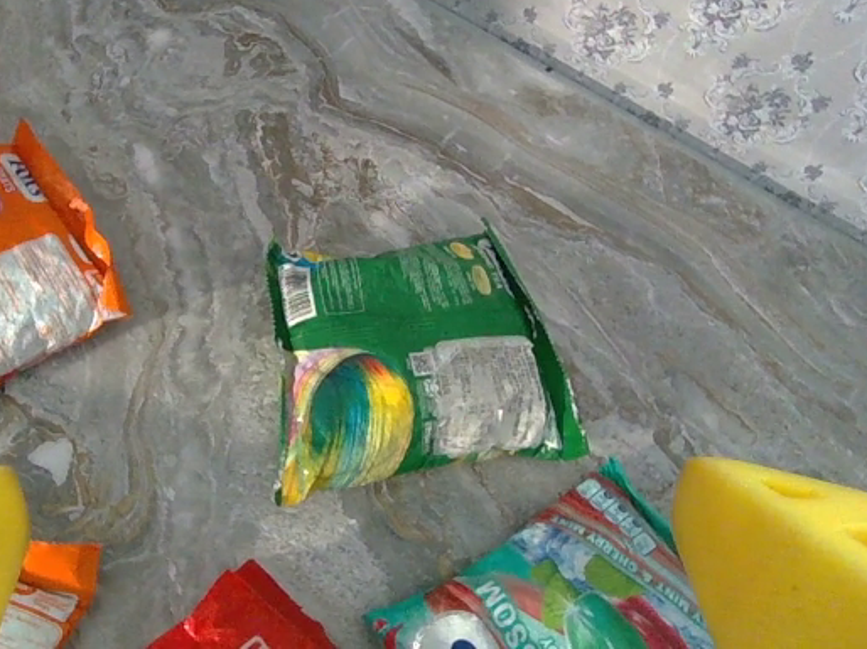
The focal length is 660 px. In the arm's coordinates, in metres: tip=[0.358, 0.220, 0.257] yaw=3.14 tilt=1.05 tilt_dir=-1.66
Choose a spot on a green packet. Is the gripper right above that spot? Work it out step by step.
Green packet: pixel (419, 371)
Spot straight below the gripper: (279, 620)
Error right in the image: about 0.061 m
Error up in the image: about 0.102 m
Image right, in the arm's axes = (cos(yaw), sin(yaw)) = (cos(3.14), sin(3.14)) = (-1.000, 0.002)
Image up, in the arm's axes = (-sin(yaw), cos(yaw)) = (-0.002, -1.000)
Move = error right * image right + error up * image up = 0.061 * (-1.000, 0.002) + 0.102 * (-0.002, -1.000) = (-0.061, -0.102) m
Target = tip + move = (0.358, 0.220) + (-0.061, -0.102) = (0.297, 0.118) m
Distance to move = sqrt((-0.061)^2 + (-0.102)^2) = 0.119 m
Lined up (within 0.02 m)? 0.119 >= 0.02, so no
